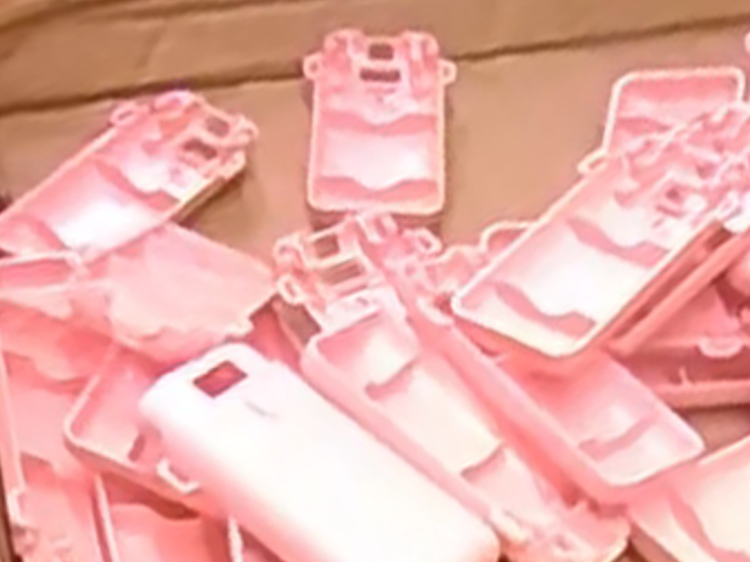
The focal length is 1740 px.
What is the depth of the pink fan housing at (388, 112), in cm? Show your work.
Edges: (401, 32), (400, 216)
Physical size ≈ 6.4 cm
Size in pixels = sqrt((401 - 400)^2 + (216 - 32)^2) = 184 px
Depth = focal length * physical size / size in pixels = 1740 * 6.4 / 184 = 60.5 cm
